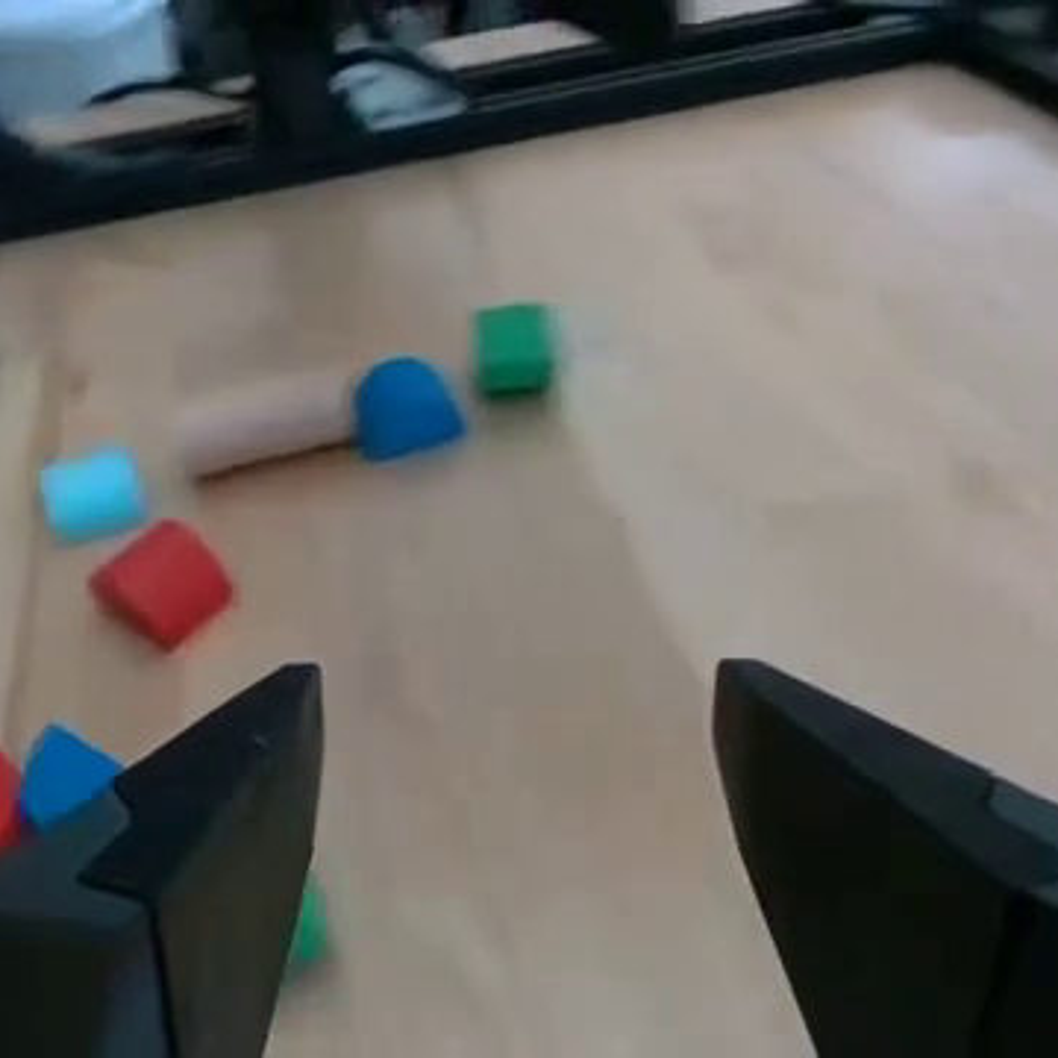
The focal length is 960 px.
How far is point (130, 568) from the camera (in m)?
0.285
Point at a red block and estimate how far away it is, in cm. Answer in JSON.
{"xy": [166, 580], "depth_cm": 28.6}
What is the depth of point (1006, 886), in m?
0.060
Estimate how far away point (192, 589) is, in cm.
28.9
